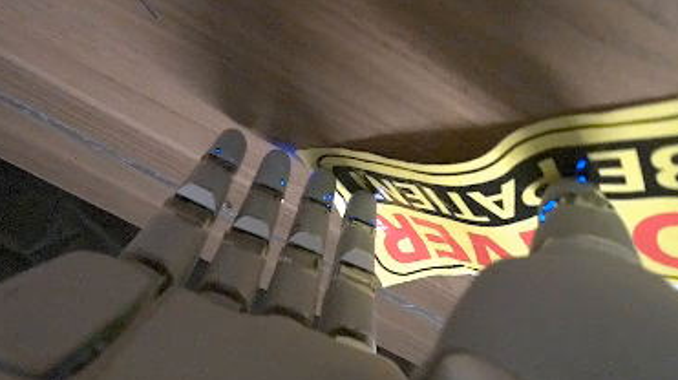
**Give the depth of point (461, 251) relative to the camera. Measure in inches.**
Approx. 7.2 inches.

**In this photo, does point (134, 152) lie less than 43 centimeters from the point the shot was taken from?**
Yes.

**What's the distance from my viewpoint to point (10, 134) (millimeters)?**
Approx. 378 millimeters.

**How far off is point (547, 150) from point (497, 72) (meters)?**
Approx. 0.028 meters.

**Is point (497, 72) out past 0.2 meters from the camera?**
No.

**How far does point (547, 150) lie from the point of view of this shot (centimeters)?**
Approx. 11.5 centimeters.

